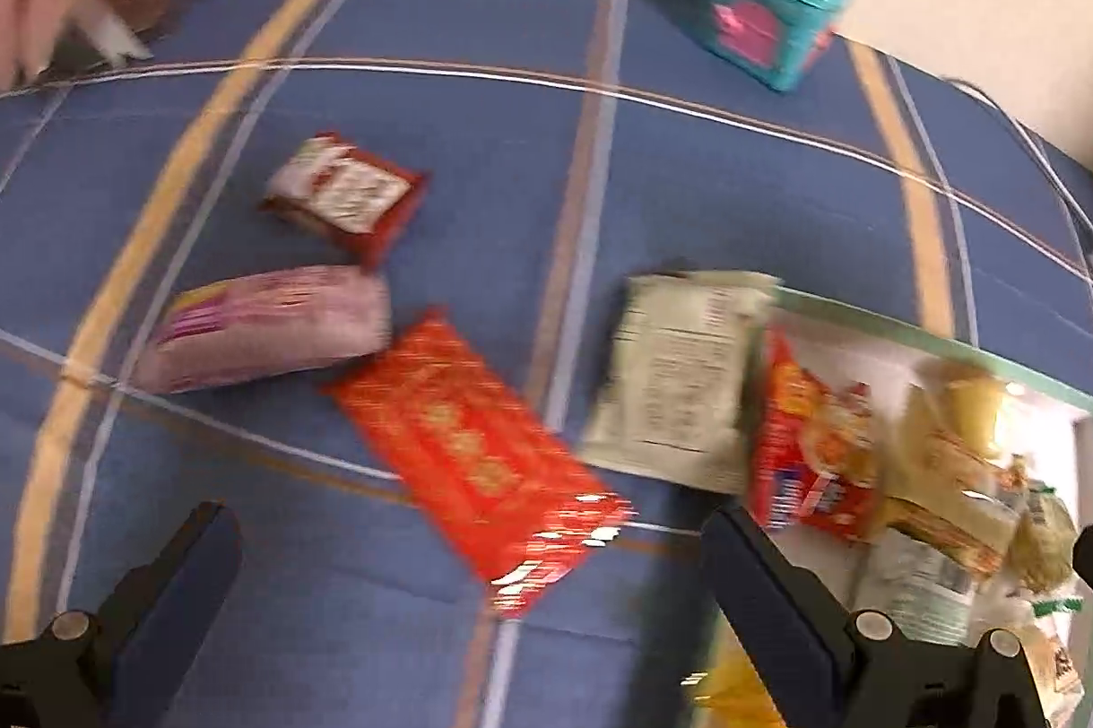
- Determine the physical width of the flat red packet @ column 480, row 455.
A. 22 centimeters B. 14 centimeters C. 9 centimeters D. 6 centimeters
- D. 6 centimeters
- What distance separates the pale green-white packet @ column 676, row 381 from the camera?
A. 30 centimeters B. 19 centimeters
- B. 19 centimeters
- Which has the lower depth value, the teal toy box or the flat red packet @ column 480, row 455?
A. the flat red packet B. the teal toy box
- A. the flat red packet
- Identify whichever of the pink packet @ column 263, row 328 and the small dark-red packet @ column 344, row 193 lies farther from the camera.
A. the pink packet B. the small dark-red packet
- B. the small dark-red packet
